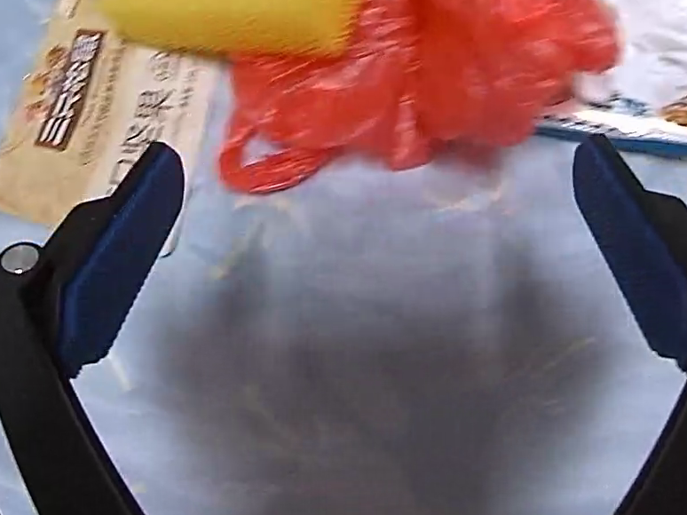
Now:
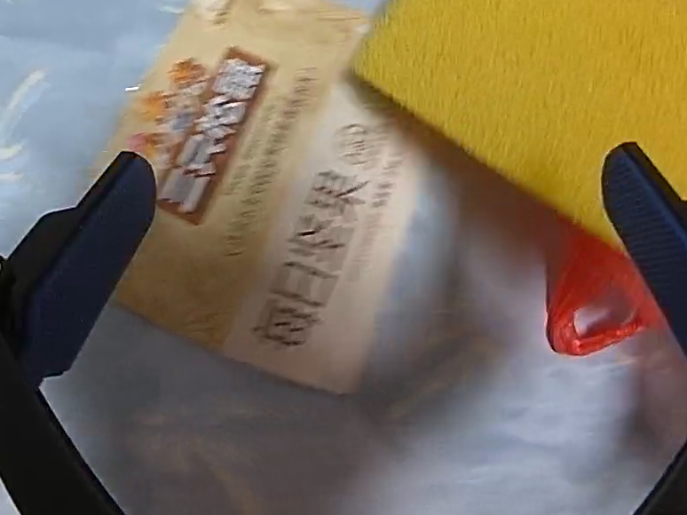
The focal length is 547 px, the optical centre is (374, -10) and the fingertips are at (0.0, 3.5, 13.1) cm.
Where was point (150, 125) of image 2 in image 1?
[36, 97]
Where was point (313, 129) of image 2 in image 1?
[134, 64]
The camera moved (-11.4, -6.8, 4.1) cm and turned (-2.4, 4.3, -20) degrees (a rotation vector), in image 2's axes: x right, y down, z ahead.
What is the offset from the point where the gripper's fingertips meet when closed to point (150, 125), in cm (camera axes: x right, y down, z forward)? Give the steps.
Same point in image 1: (36, 97)
Lens distortion: too large to triangulate
Estimated depth ≈ 17.9 cm
Right of the camera ≈ -8.0 cm
Down from the camera ≈ 4.8 cm
From the fingertips = (right, down, depth) − fingertips = (-8.0, 4.8, 17.9) − (0.0, 3.5, 13.1) = (-8.0, 1.3, 4.8) cm
If I closed now, would that point be between the fingertips? no
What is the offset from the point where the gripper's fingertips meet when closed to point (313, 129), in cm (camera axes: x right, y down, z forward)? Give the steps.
Same point in image 1: (134, 64)
Lens distortion: too large to triangulate
Estimated depth ≈ 19.1 cm
Right of the camera ≈ -2.2 cm
Down from the camera ≈ 5.0 cm
From the fingertips = (right, down, depth) − fingertips = (-2.2, 5.0, 19.1) − (0.0, 3.5, 13.1) = (-2.2, 1.5, 6.0) cm
If I closed now, would that point be between the fingertips? no
